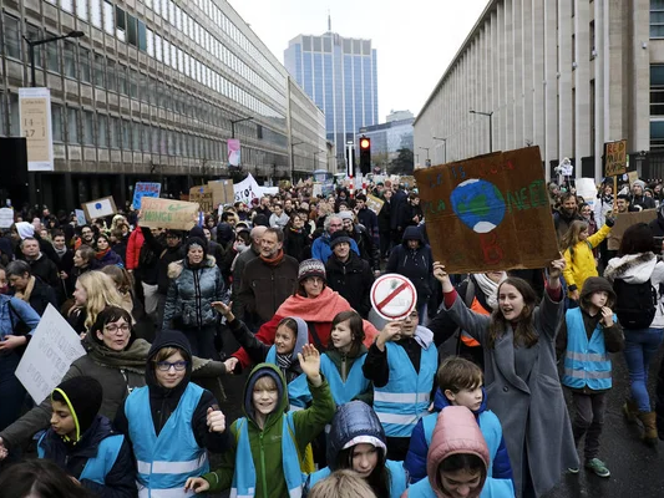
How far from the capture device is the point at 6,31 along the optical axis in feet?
102

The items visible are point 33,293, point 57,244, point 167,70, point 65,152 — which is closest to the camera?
point 33,293

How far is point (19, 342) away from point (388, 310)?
296 cm

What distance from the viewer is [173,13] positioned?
57.1m

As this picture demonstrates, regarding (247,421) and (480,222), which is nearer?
(247,421)

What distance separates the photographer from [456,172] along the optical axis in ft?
15.2

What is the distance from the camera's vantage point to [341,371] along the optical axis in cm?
456

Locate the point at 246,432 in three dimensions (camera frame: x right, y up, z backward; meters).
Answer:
(-0.44, -0.94, -3.72)

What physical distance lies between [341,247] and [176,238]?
8.13 ft

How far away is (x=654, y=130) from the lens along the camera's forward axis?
124 feet

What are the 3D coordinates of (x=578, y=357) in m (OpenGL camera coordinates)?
(1.84, -0.81, -5.43)

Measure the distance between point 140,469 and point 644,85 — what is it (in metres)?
38.5

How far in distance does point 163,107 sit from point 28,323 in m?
50.8

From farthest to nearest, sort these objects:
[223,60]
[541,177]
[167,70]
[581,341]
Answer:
[223,60], [167,70], [581,341], [541,177]

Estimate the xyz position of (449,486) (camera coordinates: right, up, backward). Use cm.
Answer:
(46, -94, -288)

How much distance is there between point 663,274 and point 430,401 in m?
3.23

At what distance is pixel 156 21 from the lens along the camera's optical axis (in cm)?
5273

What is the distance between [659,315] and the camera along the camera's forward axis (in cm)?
640

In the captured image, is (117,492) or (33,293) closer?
(117,492)

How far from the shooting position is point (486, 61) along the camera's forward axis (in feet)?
253

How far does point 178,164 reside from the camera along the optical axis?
2251 inches

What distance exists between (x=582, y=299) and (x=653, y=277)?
4.73ft

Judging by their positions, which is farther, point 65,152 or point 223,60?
point 223,60
